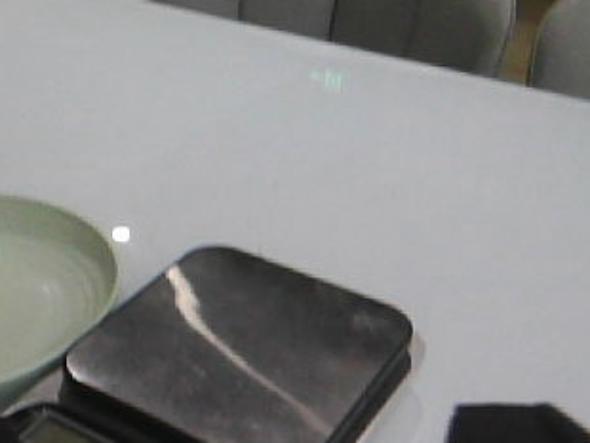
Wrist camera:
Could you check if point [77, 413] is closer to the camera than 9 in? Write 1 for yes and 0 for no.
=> 0
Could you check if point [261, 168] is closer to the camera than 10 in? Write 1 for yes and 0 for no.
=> 0
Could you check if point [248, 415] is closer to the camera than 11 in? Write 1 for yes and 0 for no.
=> 0
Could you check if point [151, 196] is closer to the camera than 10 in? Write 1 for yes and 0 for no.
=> 0
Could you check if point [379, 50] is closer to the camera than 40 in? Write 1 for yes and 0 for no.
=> 0
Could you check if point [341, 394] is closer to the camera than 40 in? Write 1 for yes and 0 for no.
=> 1
